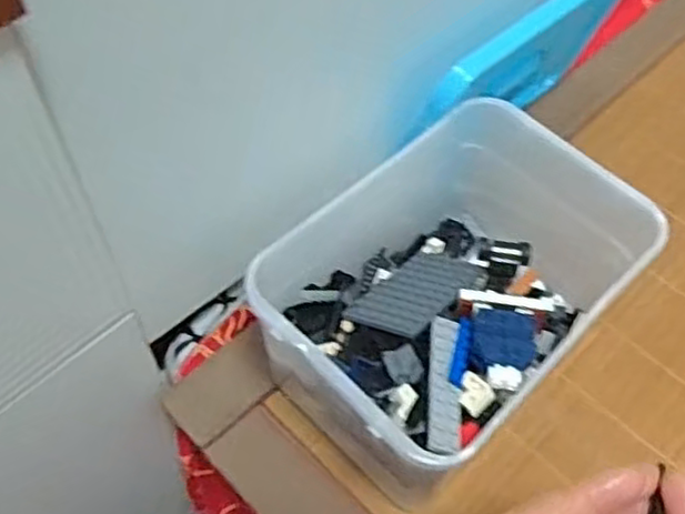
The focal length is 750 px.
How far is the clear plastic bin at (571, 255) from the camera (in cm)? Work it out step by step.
Edge pixels: (305, 413), (572, 145)
Physical size ≈ 23.0 cm
Size in the image = √((572 − 305)² + (413 − 145)²) = 378 px
Depth = focal length × physical size ÷ size in the image = 750 × 23.0 ÷ 378 = 45.6 cm
